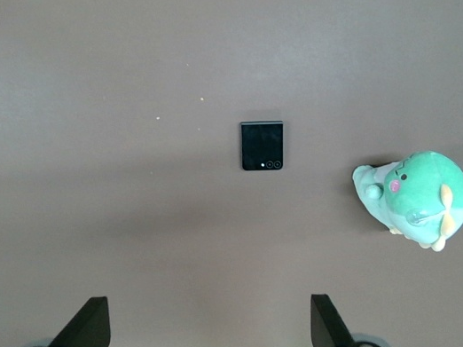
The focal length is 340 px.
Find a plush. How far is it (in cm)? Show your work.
Pixel: (419, 195)
Opposite edges: (387, 165), (457, 229)
Apparent span = sqrt((457 - 387)^2 + (229 - 165)^2) = 95 px
Physical span ≈ 12.9 cm
Depth = focal length * physical span / apparent span = 340 * 12.9 / 95 = 46.2 cm
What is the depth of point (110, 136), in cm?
60.1
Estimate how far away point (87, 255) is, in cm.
65.2
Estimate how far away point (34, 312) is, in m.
0.682
